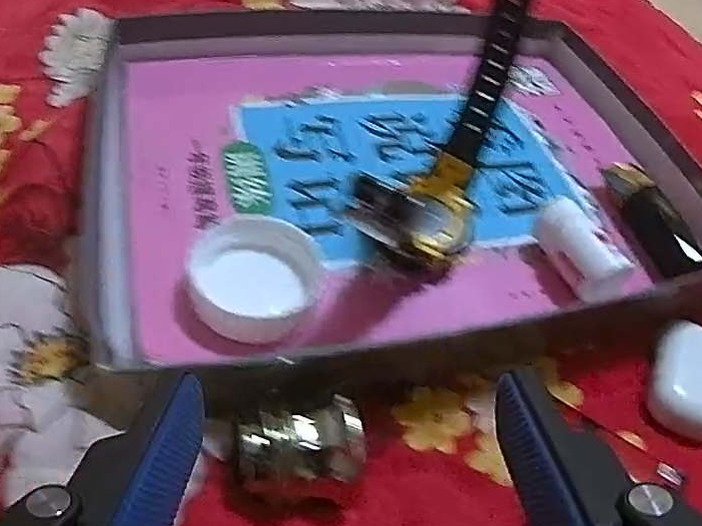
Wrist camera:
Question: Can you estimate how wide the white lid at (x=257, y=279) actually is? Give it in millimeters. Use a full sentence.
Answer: To fit around the white lid at (x=257, y=279), the fingers should spread 50 mm.

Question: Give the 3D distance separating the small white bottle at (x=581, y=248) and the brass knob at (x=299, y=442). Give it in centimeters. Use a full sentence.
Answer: The brass knob at (x=299, y=442) lies at a distance from the small white bottle at (x=581, y=248) of about 15 cm.

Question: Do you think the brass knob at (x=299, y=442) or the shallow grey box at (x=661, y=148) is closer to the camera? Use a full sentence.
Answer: In this photo, of the brass knob at (x=299, y=442) and the shallow grey box at (x=661, y=148), the one closer to the camera is the brass knob.

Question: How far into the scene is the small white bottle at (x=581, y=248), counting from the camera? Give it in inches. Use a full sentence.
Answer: Seen from the camera, the small white bottle at (x=581, y=248) lies at a depth of 10 in.

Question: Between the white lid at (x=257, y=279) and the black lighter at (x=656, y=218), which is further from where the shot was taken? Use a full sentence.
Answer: Comparing the black lighter at (x=656, y=218) with the white lid at (x=257, y=279), the object at greater depth is the black lighter.

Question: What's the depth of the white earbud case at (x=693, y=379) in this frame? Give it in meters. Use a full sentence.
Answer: The white earbud case at (x=693, y=379) appears at a camera distance of 0.23 m.

